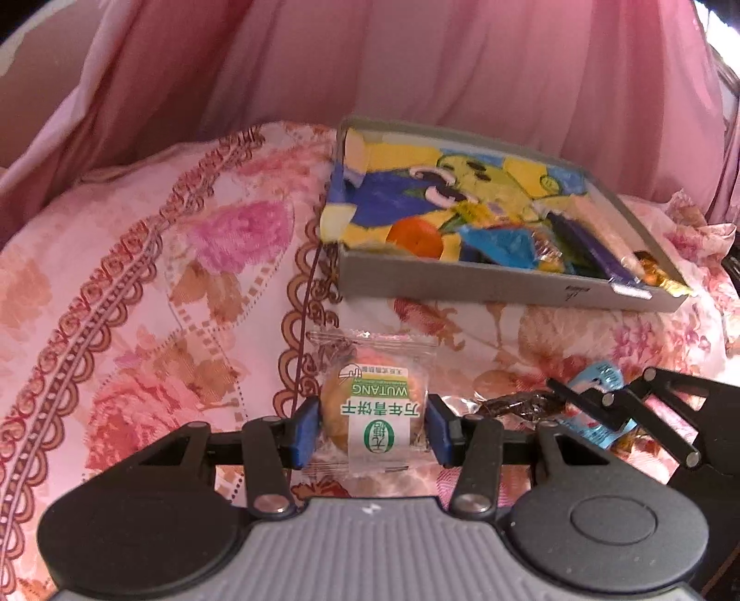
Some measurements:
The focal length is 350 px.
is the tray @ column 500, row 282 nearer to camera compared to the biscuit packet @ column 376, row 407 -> no
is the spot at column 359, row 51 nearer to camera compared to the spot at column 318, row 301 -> no
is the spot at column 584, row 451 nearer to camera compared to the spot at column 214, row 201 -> yes
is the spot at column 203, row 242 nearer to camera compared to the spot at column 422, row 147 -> yes
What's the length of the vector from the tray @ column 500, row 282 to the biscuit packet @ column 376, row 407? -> 12.9 centimetres
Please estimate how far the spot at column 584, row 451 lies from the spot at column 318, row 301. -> 17.7 centimetres
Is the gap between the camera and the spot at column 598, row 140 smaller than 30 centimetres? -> no
